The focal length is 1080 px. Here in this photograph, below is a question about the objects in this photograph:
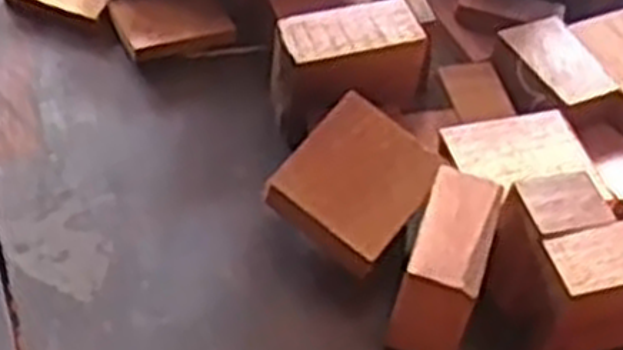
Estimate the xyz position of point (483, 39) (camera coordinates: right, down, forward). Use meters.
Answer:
(0.089, -0.070, 0.563)

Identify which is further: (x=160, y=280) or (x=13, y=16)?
(x=13, y=16)

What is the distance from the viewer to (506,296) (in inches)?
18.63

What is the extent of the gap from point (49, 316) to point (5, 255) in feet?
0.122

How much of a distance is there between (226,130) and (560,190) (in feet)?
0.535

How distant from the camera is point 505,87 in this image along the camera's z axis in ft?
1.790

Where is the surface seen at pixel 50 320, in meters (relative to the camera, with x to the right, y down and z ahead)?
(-0.107, 0.060, 0.443)

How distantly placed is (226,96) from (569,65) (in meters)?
0.169

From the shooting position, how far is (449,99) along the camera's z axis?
21.26 inches

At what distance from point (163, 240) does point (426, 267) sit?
12.5 cm

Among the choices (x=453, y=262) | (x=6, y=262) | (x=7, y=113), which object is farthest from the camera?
(x=7, y=113)

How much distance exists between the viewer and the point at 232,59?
55.3 cm

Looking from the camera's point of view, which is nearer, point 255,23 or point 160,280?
point 160,280

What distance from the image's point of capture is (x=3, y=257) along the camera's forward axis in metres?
0.459

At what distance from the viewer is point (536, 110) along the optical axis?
53.5 centimetres

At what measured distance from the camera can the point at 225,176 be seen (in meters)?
0.501

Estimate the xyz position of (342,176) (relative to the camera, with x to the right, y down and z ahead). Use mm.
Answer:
(13, 1, 457)

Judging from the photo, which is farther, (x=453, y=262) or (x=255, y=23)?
(x=255, y=23)

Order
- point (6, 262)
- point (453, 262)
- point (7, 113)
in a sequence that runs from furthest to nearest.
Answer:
1. point (7, 113)
2. point (6, 262)
3. point (453, 262)

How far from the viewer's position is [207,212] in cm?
48.5

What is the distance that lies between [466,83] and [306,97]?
0.321ft

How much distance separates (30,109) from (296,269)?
0.504 feet

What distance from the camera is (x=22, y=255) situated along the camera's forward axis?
1.511 feet
